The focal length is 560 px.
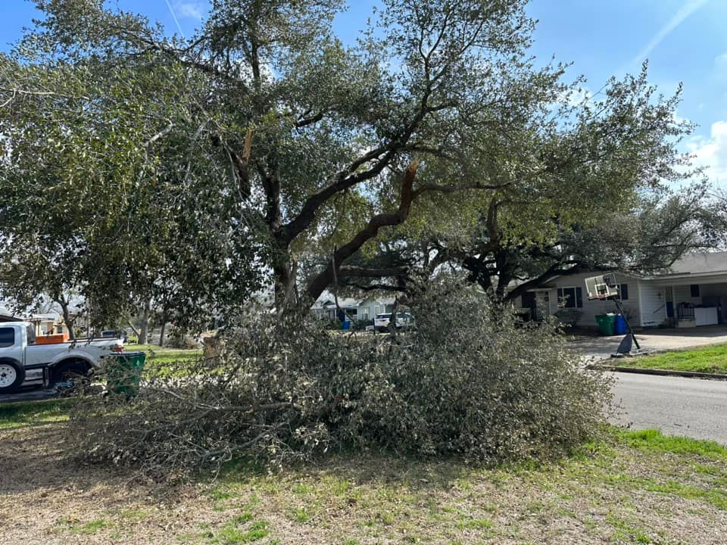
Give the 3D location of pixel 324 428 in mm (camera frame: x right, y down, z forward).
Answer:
(-418, 1675, 6008)

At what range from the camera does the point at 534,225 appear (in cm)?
1241

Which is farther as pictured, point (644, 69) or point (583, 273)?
point (583, 273)

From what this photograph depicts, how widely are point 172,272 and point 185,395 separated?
5.05ft

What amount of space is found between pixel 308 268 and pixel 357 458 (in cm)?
2196

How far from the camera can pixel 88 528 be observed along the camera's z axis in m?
4.37

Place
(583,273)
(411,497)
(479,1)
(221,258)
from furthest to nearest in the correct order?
(583,273) → (479,1) → (221,258) → (411,497)

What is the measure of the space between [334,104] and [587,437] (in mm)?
6989

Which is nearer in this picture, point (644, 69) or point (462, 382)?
point (462, 382)

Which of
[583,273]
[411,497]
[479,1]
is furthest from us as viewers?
[583,273]

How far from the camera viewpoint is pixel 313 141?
35.2 feet

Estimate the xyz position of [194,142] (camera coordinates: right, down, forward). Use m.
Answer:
(-2.00, -1.54, 6.64)

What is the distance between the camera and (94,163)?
5.20 metres

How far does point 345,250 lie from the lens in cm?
1074

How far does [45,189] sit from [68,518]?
3.15 meters

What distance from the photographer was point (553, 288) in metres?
33.5

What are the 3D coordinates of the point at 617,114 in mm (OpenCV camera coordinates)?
(4625, -2874, 10211)

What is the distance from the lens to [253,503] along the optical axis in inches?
190

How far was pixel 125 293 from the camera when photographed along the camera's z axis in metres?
7.17

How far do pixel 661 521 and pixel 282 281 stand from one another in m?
6.38

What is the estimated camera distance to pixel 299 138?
10.5 metres

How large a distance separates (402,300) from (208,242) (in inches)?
115
